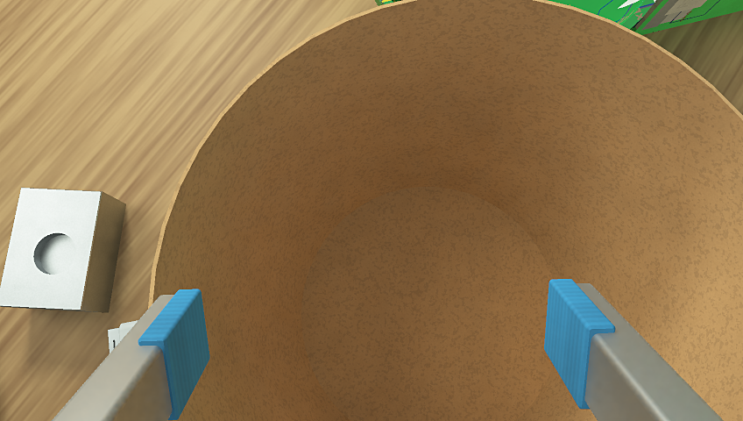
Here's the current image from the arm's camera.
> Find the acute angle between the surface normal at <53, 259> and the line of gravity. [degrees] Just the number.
0
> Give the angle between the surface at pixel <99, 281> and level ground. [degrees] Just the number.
90
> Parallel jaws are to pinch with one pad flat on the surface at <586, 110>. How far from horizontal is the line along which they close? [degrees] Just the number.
6
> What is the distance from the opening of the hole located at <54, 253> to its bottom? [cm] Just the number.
0.6
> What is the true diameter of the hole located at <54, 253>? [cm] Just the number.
2.3
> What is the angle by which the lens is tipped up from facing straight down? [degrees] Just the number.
13
